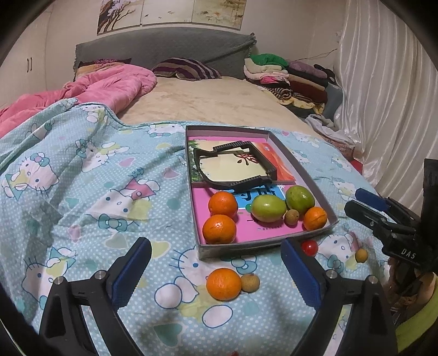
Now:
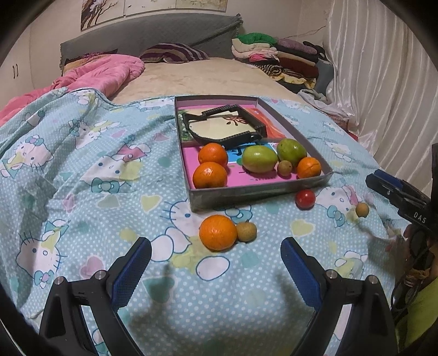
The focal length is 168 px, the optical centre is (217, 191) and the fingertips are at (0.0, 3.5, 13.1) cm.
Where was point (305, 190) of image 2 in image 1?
[309, 240]
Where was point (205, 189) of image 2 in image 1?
[215, 244]
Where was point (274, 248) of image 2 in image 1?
[274, 298]
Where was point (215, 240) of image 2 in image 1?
[221, 294]
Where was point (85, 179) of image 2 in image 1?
[92, 213]
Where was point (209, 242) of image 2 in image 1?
[216, 294]
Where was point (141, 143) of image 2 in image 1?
[150, 180]
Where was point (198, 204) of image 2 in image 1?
[206, 254]
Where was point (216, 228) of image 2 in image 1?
[223, 283]
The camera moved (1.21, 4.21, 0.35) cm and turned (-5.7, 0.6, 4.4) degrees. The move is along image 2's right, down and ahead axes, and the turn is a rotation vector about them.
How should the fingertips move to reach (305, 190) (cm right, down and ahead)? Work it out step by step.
Same point in image 1: (309, 240)
Lens distortion: too large to triangulate
Depth by eye ≈ 21.0 cm
Right of the camera ≈ 12.3 cm
Down from the camera ≈ -0.1 cm
Offset = (right, down, depth) − fingertips = (12.3, -0.1, 21.0) − (0.0, 3.5, 13.1) = (12.3, -3.6, 7.9) cm
Between the fingers? no
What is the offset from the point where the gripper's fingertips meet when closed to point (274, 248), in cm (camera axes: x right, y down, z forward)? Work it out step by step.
Same point in image 1: (274, 298)
Lens distortion: too large to triangulate
Depth by eye ≈ 17.0 cm
Right of the camera ≈ 6.3 cm
Down from the camera ≈ 6.2 cm
Offset = (right, down, depth) − fingertips = (6.3, 6.2, 17.0) − (0.0, 3.5, 13.1) = (6.3, 2.7, 3.9) cm
Between the fingers? no
